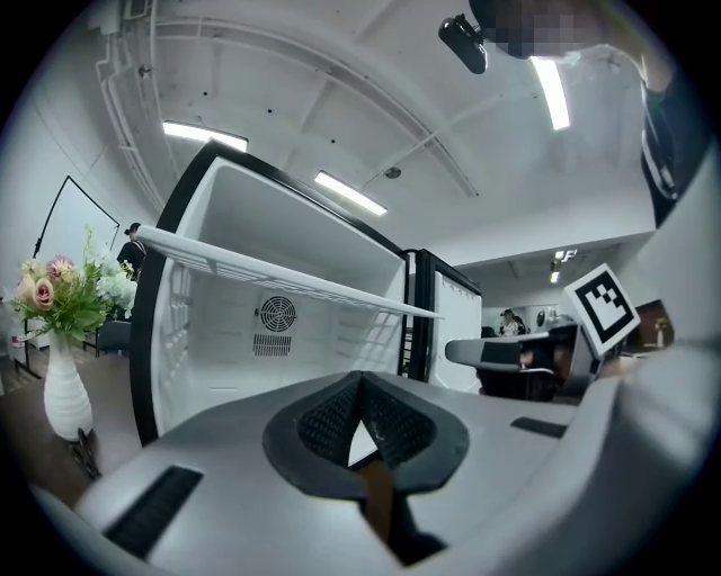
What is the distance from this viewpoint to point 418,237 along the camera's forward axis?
342.0 cm

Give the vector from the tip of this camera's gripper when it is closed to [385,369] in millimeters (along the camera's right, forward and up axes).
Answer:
(51, 233, -124)

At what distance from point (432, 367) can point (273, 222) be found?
0.403 metres

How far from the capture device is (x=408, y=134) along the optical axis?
68.29 inches

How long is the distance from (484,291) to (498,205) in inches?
102.11

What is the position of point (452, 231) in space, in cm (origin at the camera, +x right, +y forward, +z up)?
(175.2, 285.1, 106.5)

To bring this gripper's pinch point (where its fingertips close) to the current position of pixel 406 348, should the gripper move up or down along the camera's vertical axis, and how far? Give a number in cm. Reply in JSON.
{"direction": "down", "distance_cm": 7.7}

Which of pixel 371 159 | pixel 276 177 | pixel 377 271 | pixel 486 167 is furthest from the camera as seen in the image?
pixel 371 159

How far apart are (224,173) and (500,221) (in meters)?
3.325

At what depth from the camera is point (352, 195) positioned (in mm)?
2335

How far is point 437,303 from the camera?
34.9 centimetres

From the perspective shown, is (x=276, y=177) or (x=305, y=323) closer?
(x=276, y=177)

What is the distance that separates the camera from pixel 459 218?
2756 millimetres

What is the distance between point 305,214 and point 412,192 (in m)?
3.401

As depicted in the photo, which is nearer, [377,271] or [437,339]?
[437,339]

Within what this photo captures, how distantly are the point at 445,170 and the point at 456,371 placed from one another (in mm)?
2909

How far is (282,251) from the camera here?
355 millimetres

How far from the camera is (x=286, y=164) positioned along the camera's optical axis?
2644mm

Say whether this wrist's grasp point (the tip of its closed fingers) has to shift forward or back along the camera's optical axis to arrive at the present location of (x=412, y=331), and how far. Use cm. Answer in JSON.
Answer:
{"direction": "forward", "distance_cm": 23.0}

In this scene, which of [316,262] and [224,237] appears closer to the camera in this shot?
[224,237]

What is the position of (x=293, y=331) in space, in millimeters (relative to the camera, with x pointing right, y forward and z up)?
(-159, 393, -106)

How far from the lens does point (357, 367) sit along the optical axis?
1.298 ft

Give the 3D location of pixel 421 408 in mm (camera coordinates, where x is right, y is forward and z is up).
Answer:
(28, 62, -53)

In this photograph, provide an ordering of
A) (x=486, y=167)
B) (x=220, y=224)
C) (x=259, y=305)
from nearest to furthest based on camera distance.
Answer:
1. (x=220, y=224)
2. (x=259, y=305)
3. (x=486, y=167)

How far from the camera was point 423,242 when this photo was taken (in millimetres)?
3321

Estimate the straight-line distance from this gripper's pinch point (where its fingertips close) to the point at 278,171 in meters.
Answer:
0.236

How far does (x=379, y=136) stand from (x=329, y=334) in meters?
2.880
